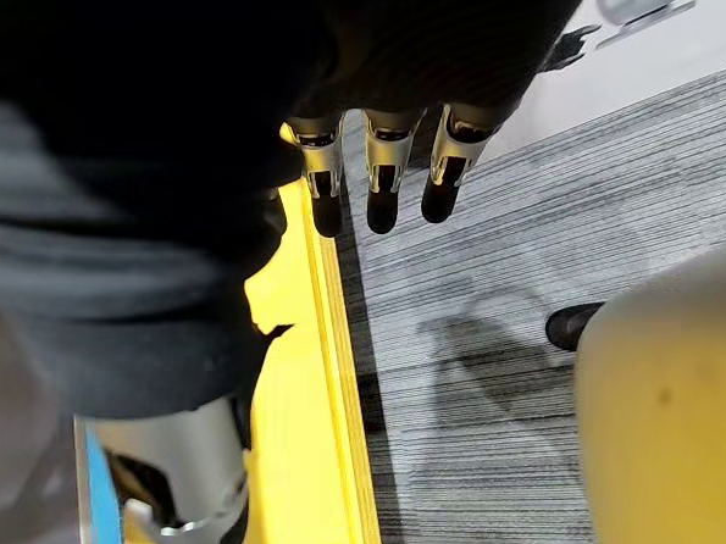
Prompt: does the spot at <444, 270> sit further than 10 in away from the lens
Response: Yes

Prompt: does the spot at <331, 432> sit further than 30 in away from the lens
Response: No

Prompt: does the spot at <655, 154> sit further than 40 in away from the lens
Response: No

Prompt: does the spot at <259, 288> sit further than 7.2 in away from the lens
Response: Yes

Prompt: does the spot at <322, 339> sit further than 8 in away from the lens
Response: Yes

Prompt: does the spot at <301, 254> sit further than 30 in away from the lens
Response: No

